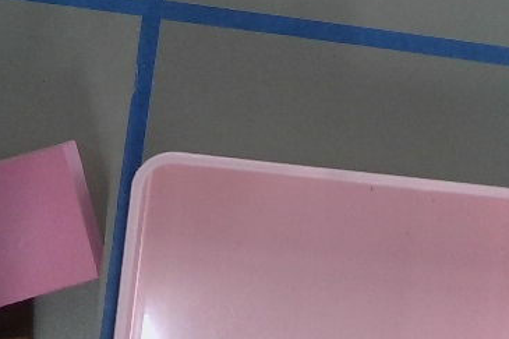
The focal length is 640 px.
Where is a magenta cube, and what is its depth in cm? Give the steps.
Position in the image: (18, 226)
Endpoints: (0, 160), (37, 295)
Size in the image = √((37 − 0)² + (295 − 160)²) = 140 px
Real size ≈ 6.1 cm
Depth = focal length × real size ÷ size in the image = 640 × 6.1 ÷ 140 = 27.9 cm
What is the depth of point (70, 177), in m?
0.280
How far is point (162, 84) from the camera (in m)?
0.342
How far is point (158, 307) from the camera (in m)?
0.340
